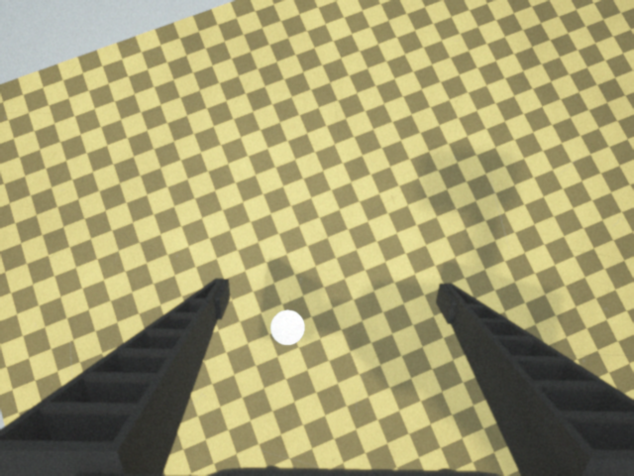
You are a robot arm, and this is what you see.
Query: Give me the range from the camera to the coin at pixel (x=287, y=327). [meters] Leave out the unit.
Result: 0.199
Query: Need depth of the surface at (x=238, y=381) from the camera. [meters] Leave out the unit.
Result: 0.196
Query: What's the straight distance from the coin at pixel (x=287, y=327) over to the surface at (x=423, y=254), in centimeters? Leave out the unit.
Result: 9.1
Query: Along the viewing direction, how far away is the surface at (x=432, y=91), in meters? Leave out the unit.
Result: 0.222
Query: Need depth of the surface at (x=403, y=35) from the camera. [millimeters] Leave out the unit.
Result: 227
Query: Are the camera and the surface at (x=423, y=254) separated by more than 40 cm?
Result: No
